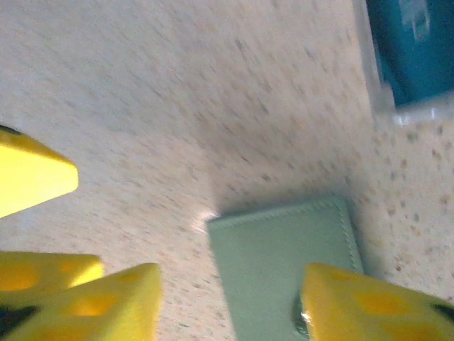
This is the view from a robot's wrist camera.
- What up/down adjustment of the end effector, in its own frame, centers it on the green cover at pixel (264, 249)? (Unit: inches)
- down by 1.4 inches
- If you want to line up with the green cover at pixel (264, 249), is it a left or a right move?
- right
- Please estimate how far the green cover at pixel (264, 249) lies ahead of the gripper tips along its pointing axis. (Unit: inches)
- 2.1 inches
